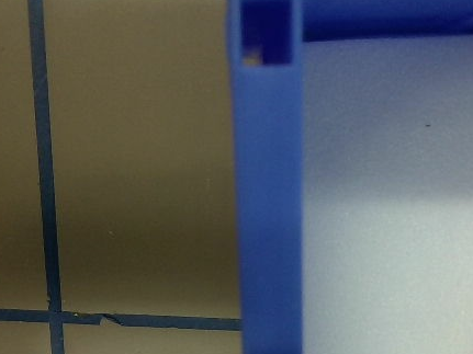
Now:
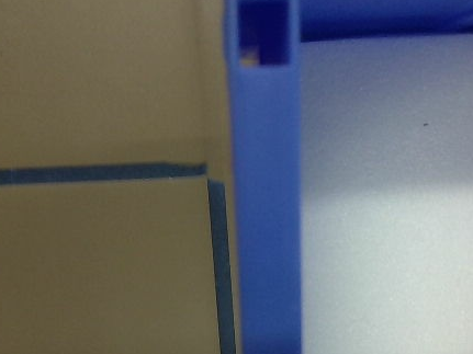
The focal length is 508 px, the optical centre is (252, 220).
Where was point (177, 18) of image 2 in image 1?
out of view
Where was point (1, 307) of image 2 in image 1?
out of view
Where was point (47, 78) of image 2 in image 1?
out of view
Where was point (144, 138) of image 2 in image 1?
out of view
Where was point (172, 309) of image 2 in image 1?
out of view
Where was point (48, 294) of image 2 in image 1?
out of view
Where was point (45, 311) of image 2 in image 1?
out of view
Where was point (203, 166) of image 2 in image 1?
out of view
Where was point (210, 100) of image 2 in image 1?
out of view
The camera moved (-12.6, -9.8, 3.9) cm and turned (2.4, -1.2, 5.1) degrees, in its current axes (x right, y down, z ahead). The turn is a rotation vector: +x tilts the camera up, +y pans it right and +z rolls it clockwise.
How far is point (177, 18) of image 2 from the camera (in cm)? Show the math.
Match in image 1: out of view, so can't triangulate
Depth ≈ 28.7 cm
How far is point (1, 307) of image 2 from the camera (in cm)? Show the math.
Match in image 1: out of view, so can't triangulate
Depth ≈ 32.3 cm
